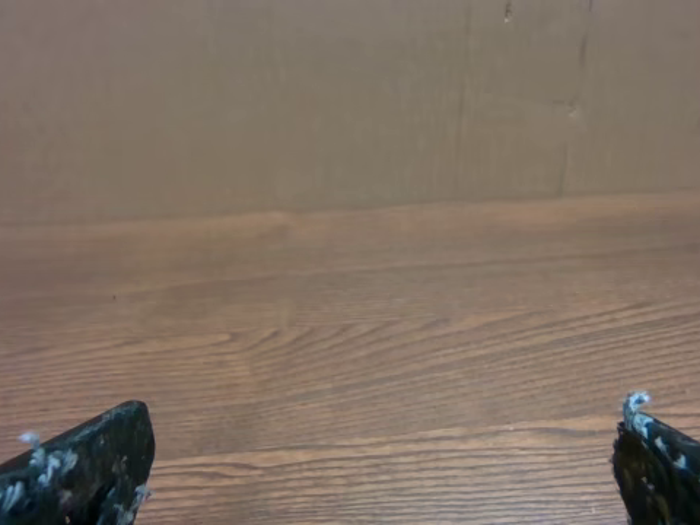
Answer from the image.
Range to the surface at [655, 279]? I'd estimate 439 mm.
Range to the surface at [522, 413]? I'd estimate 311 mm.
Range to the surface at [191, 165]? I'd estimate 601 mm.
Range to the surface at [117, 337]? I'd estimate 413 mm.
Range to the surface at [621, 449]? I'd estimate 90 mm.
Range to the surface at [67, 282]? I'd estimate 500 mm.
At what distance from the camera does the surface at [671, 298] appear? About 411 mm from the camera.
